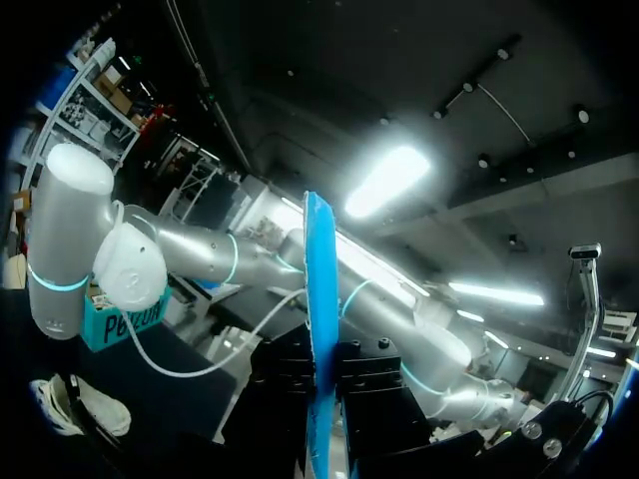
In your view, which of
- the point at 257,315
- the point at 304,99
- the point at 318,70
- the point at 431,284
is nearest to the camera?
the point at 257,315

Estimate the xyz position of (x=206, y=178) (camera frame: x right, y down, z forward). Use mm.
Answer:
(-2786, -1589, 4183)

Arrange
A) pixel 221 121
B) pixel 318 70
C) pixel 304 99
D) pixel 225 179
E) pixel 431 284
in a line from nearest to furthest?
pixel 225 179
pixel 318 70
pixel 304 99
pixel 221 121
pixel 431 284

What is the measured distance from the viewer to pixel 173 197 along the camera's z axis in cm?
365.0

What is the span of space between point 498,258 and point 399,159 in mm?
2969

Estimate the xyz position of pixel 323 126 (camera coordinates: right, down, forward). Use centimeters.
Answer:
(-2.4, -193.1, 301.2)

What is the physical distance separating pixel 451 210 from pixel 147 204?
583.0cm

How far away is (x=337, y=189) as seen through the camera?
15.197ft

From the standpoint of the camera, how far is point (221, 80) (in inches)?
103.06

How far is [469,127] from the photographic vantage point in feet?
5.134

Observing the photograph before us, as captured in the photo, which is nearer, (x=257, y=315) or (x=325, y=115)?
(x=257, y=315)

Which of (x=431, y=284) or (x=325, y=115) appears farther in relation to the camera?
(x=431, y=284)

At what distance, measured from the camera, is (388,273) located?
5.716 meters

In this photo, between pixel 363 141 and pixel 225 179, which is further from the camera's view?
pixel 363 141

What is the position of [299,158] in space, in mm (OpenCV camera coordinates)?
(-587, -1954, 4383)

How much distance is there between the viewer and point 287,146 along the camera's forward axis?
4.151 meters

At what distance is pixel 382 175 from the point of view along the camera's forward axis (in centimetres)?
240.6

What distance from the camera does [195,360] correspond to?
580 mm

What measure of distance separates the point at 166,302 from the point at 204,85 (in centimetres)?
426.4

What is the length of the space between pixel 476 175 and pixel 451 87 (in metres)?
1.197

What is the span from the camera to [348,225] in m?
5.833

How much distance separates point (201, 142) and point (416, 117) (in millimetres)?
4993

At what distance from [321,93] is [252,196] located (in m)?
4.354
